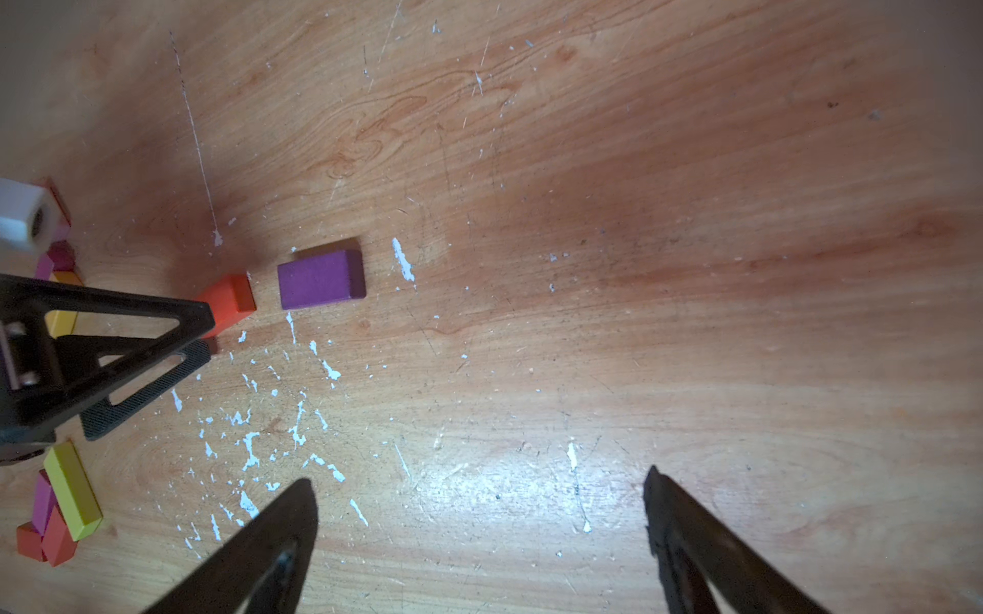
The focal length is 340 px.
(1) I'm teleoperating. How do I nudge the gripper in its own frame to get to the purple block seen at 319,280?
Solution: 10.4 centimetres left, 0.1 centimetres up, 13.7 centimetres forward
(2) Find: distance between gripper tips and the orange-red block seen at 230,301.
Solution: 24.1 centimetres
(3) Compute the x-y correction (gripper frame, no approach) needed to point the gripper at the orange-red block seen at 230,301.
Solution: 18.2 centimetres left, 2.4 centimetres down
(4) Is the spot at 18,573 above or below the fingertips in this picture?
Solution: below
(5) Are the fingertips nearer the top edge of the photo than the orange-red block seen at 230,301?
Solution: no
